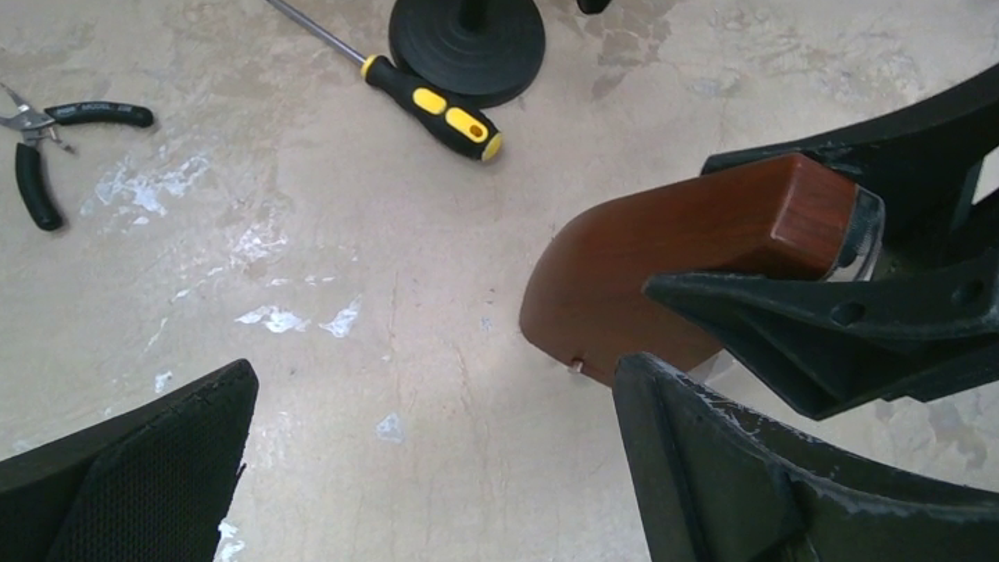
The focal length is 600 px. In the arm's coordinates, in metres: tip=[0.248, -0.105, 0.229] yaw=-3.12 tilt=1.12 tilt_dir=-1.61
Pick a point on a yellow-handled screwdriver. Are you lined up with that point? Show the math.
Yellow-handled screwdriver: at (447, 114)
Going straight down, the gripper lands at: (411, 409)
Error right in the image ≈ 0.015 m
Error up in the image ≈ 0.179 m
Image right, in the arm's axes = (cos(yaw), sin(yaw)) = (cos(-3.12), sin(-3.12)) = (-1.000, -0.022)
Image up, in the arm's axes = (-sin(yaw), cos(yaw)) = (0.022, -1.000)
Move = error right * image right + error up * image up = 0.015 * (-1.000, -0.022) + 0.179 * (0.022, -1.000) = (-0.011, -0.179) m
New position = tip + move = (0.248, -0.105) + (-0.011, -0.179) = (0.237, -0.284) m
Length of the move = sqrt((-0.011)^2 + (-0.179)^2) = 0.179 m
Lined up (within 0.02 m)? 0.179 >= 0.02, so no
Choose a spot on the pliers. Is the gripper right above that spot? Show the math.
Pliers: at (35, 121)
Going straight down, the gripper lands at: (411, 409)
Error right in the image ≈ -0.234 m
Error up in the image ≈ 0.167 m
Image right, in the arm's axes = (cos(yaw), sin(yaw)) = (cos(-3.12), sin(-3.12)) = (-1.000, -0.022)
Image up, in the arm's axes = (-sin(yaw), cos(yaw)) = (0.022, -1.000)
Move = error right * image right + error up * image up = -0.234 * (-1.000, -0.022) + 0.167 * (0.022, -1.000) = (0.238, -0.162) m
New position = tip + move = (0.248, -0.105) + (0.238, -0.162) = (0.486, -0.267) m
Length of the move = sqrt(0.238^2 + (-0.162)^2) = 0.288 m
Lined up (within 0.02 m)? 0.288 >= 0.02, so no
